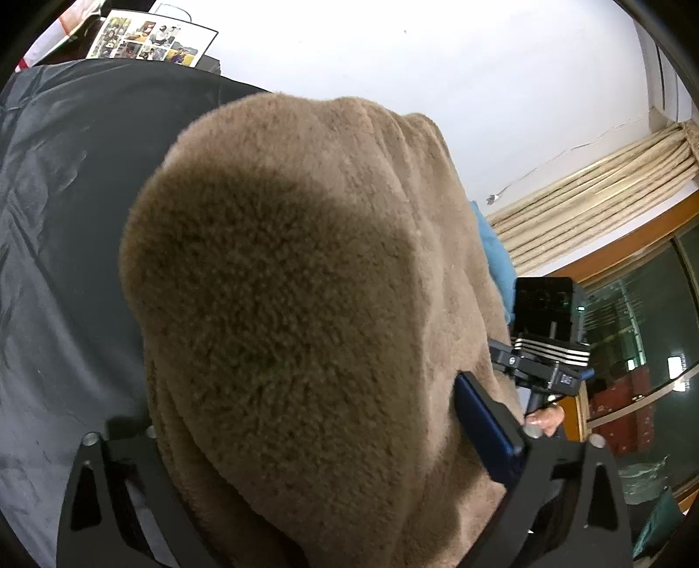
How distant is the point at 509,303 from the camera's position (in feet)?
1.523

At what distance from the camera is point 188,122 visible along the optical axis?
0.140m

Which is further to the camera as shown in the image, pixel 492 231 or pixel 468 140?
pixel 468 140

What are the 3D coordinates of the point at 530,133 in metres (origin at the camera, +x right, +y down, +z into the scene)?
(0.799, -0.705, 0.780)

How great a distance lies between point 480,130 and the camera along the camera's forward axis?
81.0 cm

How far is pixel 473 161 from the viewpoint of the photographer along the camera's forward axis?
0.964 meters

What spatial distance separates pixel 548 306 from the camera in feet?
0.608

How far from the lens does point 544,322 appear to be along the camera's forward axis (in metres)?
0.188

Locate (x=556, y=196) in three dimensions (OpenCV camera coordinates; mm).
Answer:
(1131, -537, 1019)

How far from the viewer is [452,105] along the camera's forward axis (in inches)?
28.27

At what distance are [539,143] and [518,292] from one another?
1.164 m

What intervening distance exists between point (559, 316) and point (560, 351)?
3.1cm

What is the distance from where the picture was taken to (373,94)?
686 mm

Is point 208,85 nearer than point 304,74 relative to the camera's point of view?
Yes

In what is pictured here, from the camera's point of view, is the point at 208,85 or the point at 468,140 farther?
the point at 468,140

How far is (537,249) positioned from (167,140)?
4.981 feet

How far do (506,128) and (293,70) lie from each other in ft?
2.743

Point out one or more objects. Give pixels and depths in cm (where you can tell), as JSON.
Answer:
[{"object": "photo collage", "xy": [148, 42]}, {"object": "blue cloth", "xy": [493, 253], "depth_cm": 48.3}, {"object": "thick brown fleece garment", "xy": [305, 261]}, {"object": "dark bedsheet", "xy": [65, 227]}]
